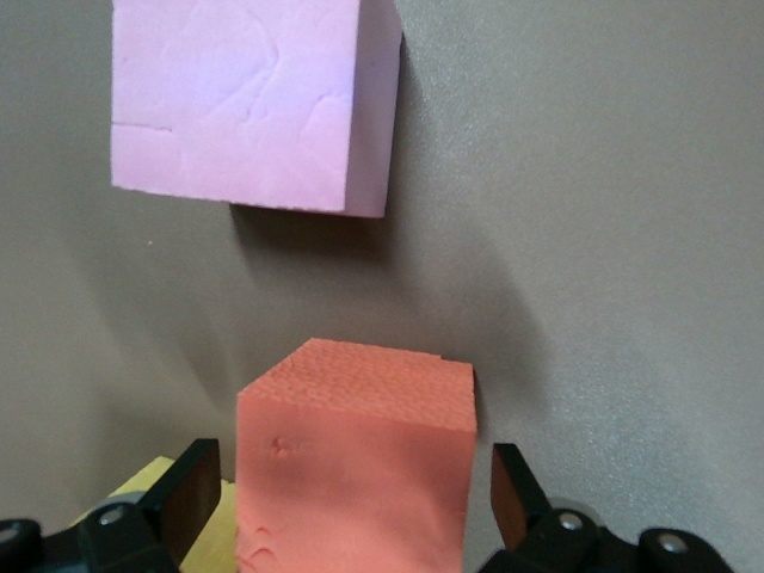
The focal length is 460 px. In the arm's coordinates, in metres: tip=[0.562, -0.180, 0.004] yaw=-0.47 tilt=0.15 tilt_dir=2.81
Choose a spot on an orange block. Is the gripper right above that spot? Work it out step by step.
Orange block: at (356, 432)
Going straight down, the gripper lands at: (356, 466)
Error right in the image ≈ 0.011 m
Error up in the image ≈ 0.034 m
Image right, in the arm's axes = (cos(yaw), sin(yaw)) = (cos(-0.47), sin(-0.47)) = (0.892, -0.453)
Image up, in the arm's axes = (-sin(yaw), cos(yaw)) = (0.453, 0.892)
Move = error right × image right + error up × image up = 0.011 × (0.892, -0.453) + 0.034 × (0.453, 0.892) = (0.025, 0.025) m
Goal = tip + move = (0.562, -0.180) + (0.025, 0.025) = (0.587, -0.155) m
Distance to move = √(0.025² + 0.025²) = 0.035 m
Lined up (within 0.02 m)? 0.035 ≥ 0.02, so no
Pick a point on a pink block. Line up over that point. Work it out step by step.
Pink block: at (251, 102)
Going straight down, the gripper lands at: (356, 466)
Error right in the image ≈ -0.011 m
Error up in the image ≈ 0.111 m
Image right, in the arm's axes = (cos(yaw), sin(yaw)) = (cos(-0.47), sin(-0.47)) = (0.892, -0.453)
Image up, in the arm's axes = (-sin(yaw), cos(yaw)) = (0.453, 0.892)
Move = error right × image right + error up × image up = -0.011 × (0.892, -0.453) + 0.111 × (0.453, 0.892) = (0.040, 0.104) m
Goal = tip + move = (0.562, -0.180) + (0.040, 0.104) = (0.602, -0.076) m
Distance to move = √(0.040² + 0.104²) = 0.111 m
Already lined up (within 0.02 m)? 0.111 ≥ 0.02, so no
